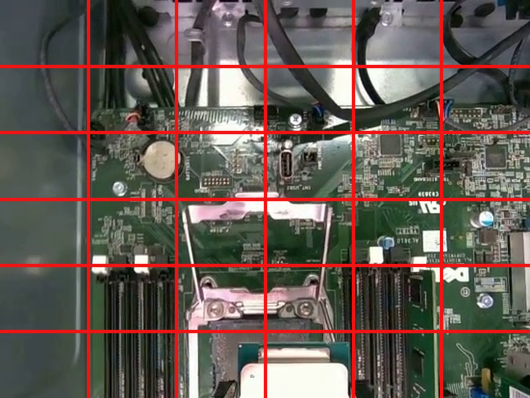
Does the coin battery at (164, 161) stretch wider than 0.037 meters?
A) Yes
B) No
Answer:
B
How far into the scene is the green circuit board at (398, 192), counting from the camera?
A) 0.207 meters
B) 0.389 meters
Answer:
A
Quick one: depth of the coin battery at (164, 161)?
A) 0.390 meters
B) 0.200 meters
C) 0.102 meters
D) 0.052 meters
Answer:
B
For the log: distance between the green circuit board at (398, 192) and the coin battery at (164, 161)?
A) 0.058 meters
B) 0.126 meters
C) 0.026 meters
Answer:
B
